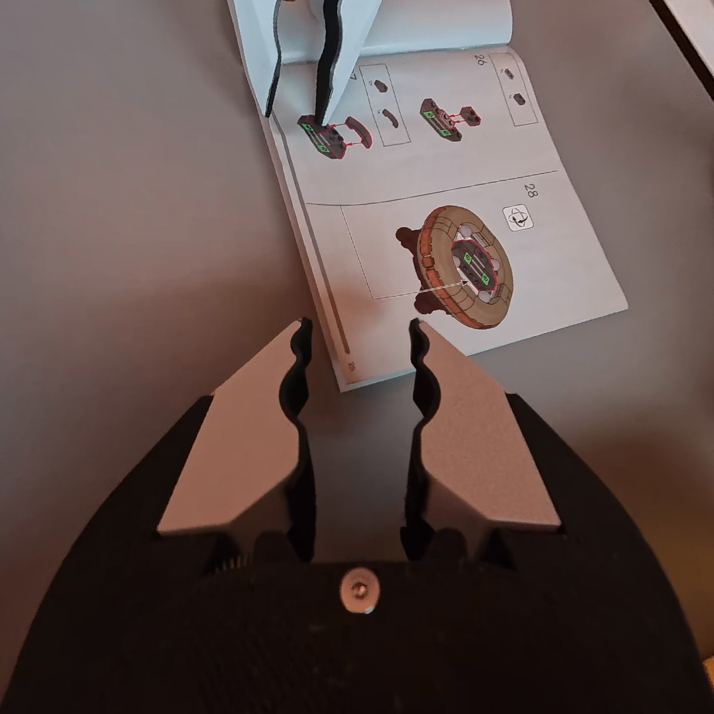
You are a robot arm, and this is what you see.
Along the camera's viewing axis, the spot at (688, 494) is 18 cm out.
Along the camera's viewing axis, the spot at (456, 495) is 7 cm out.
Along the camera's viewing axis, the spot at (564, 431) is 18 cm out.
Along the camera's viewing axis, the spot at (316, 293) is 18 cm out.
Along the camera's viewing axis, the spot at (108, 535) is 6 cm out.
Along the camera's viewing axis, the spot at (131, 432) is 15 cm out.
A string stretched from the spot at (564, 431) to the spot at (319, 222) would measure 17 cm.
